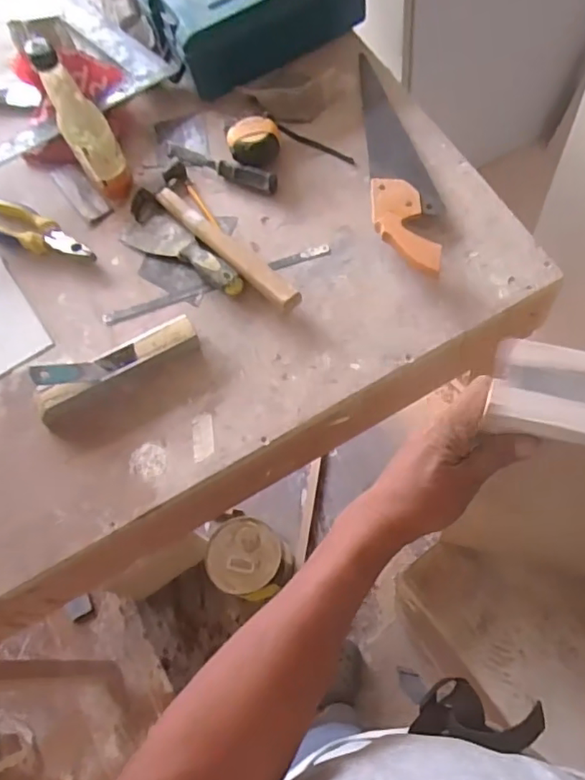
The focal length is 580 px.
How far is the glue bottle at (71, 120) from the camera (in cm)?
72.3
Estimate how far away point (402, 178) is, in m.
0.786
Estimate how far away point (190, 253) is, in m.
0.750
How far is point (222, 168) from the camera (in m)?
0.801
